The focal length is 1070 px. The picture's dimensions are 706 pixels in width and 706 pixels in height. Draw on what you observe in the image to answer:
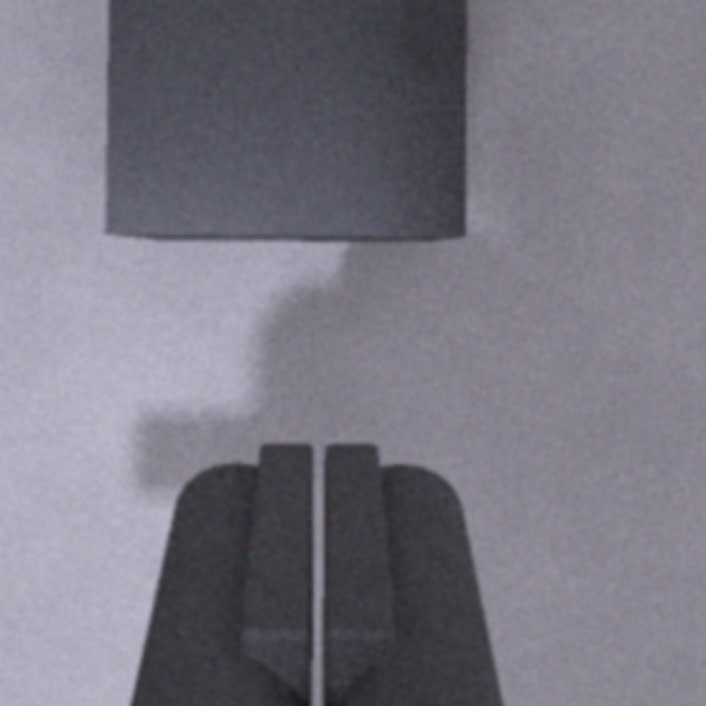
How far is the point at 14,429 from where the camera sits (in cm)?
23.5

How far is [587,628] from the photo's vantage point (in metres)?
0.244

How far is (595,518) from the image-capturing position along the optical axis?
24.2 centimetres

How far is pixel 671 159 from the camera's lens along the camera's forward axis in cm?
23.6

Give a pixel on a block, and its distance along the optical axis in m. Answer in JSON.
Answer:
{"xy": [286, 59], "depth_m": 0.172}

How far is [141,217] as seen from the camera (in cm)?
17.4
